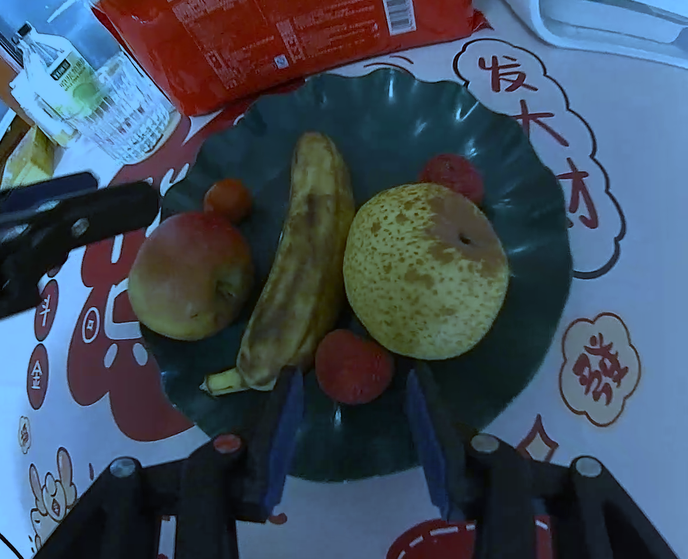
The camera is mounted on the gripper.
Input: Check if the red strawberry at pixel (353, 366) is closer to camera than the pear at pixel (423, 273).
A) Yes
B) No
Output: B
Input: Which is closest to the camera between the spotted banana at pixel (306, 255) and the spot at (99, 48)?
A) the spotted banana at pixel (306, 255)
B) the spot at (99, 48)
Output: A
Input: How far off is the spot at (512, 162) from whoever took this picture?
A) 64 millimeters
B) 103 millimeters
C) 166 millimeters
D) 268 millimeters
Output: C
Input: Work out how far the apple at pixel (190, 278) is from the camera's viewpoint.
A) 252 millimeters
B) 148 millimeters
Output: B
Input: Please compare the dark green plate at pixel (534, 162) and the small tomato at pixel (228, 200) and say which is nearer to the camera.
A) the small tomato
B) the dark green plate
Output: B
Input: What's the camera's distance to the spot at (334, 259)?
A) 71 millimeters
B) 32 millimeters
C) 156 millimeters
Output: C
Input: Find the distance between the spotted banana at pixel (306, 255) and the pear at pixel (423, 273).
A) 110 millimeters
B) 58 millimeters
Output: B
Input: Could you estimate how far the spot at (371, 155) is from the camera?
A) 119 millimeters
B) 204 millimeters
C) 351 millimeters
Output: B
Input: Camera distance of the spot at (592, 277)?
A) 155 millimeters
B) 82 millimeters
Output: A
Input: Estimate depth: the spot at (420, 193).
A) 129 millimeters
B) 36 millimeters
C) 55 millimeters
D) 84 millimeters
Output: A
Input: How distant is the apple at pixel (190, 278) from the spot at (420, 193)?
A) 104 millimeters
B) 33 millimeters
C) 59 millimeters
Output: A
